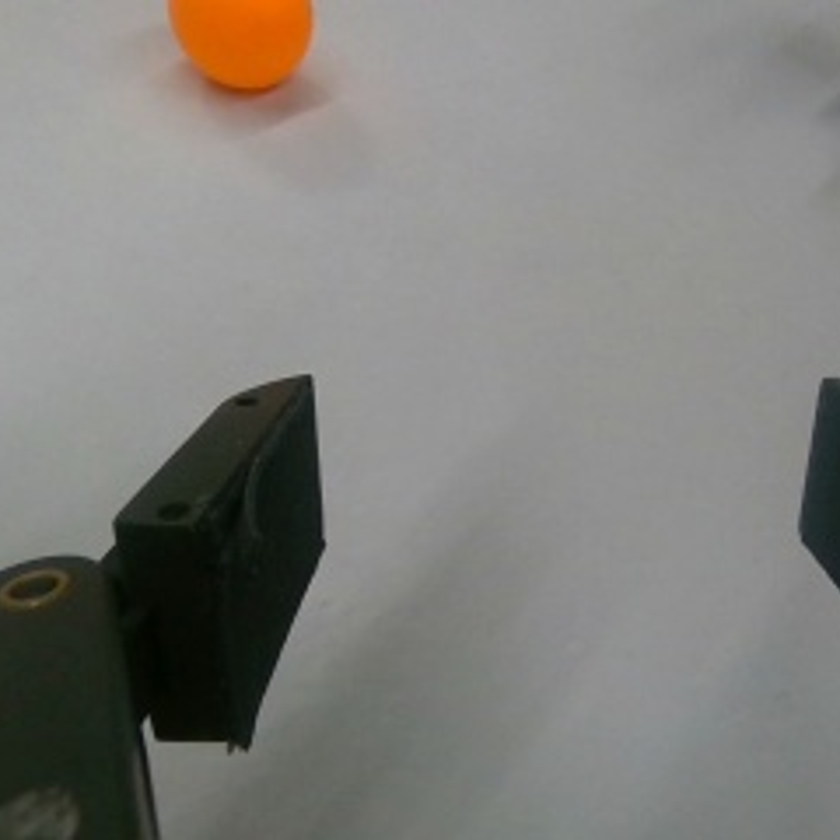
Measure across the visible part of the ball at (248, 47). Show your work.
Real span ≈ 3.6 cm
Edges: (180, 47), (309, 47)
Span in the image = 309 - 180 = 129 px
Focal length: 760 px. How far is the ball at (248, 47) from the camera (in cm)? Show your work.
Distance from the camera = focal length · real span / span in the image = 760 · 3.6 / 129 = 21.2 cm
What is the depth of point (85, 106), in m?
0.213
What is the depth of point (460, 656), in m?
0.146
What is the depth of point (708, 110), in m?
0.281
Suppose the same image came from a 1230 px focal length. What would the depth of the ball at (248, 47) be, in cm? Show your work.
Distance from the camera = focal length · real span / span in the image = 1230 · 3.6 / 129 = 34.3 cm
